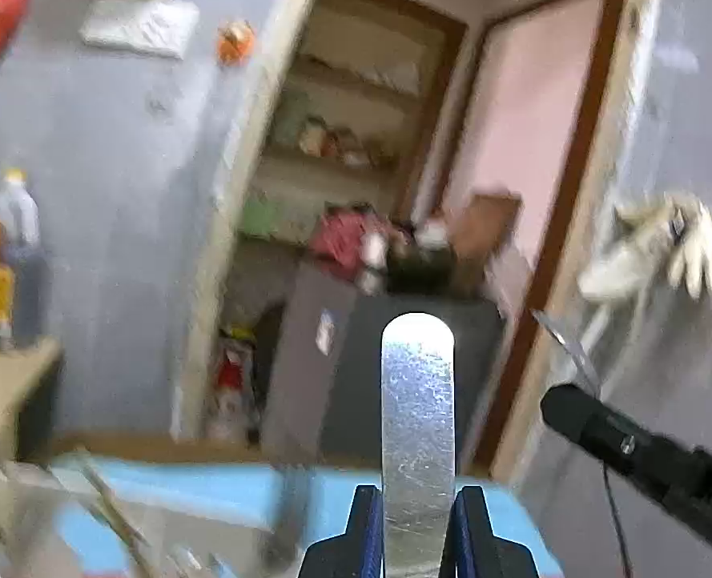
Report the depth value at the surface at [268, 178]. 2.08 meters
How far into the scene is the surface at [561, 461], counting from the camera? 1.04 meters
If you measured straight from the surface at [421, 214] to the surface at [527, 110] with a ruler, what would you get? 0.71 meters
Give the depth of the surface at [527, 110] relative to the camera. 1.57 meters
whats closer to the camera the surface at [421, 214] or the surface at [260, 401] The surface at [260, 401]
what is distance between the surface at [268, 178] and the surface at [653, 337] 1.66 meters
